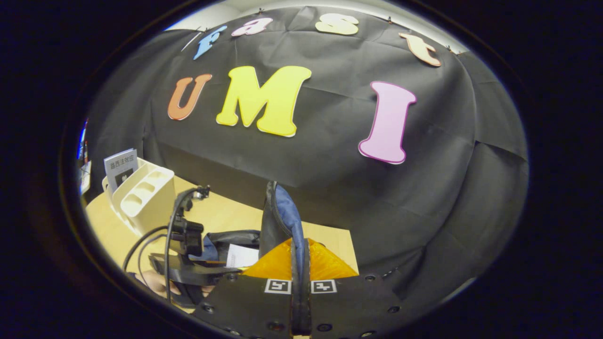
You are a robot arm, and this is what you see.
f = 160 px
- Can you tell how far the surface at [377, 200] is from the camera?
- 0.510 metres.
- Which is closer to the camera if you compare the surface at [313, 85] and the surface at [198, 107]?
- The surface at [313, 85].
- Is the surface at [235, 229] nearer to the camera than the surface at [170, 143], or the other way round?
- The surface at [235, 229].
- Distance of the surface at [230, 167] from the lens?
- 0.581 metres.
- What depth does the camera see the surface at [422, 191] at?
- 0.430 metres.
- How far is the surface at [230, 167] from the surface at [422, 191]?
- 0.751 metres.
